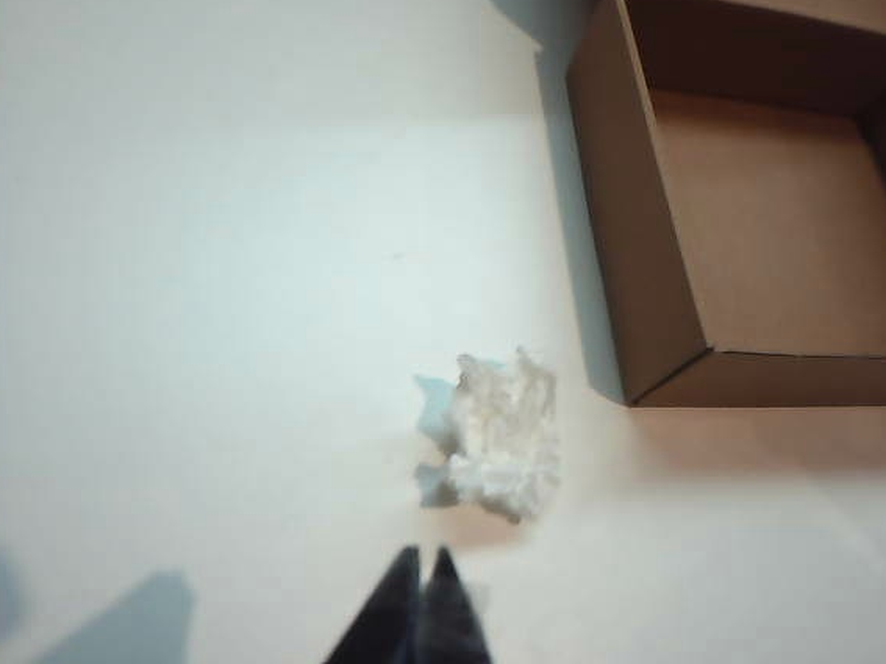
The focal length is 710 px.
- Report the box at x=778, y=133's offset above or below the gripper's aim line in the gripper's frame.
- 3.9 centimetres down.
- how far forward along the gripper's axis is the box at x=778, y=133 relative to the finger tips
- 33.6 centimetres.
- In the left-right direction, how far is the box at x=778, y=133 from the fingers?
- 16.8 centimetres right.
